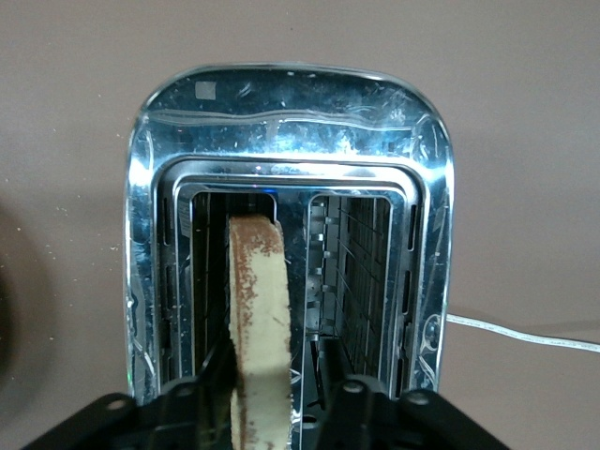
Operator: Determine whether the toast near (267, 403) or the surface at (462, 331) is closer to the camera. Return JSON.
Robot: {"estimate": "toast near (267, 403)"}
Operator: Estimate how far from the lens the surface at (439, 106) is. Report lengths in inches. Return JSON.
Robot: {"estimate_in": 13}
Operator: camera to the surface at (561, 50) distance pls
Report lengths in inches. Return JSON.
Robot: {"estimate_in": 13}
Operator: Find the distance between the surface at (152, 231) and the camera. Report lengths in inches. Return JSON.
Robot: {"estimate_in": 6}
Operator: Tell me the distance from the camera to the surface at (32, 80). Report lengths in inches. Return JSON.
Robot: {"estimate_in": 12}
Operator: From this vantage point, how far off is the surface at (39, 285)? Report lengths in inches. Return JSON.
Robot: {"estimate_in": 13}
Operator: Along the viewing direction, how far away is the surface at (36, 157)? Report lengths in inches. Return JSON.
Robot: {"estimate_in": 13}
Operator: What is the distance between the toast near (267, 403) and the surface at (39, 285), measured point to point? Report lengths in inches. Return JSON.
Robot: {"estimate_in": 12}
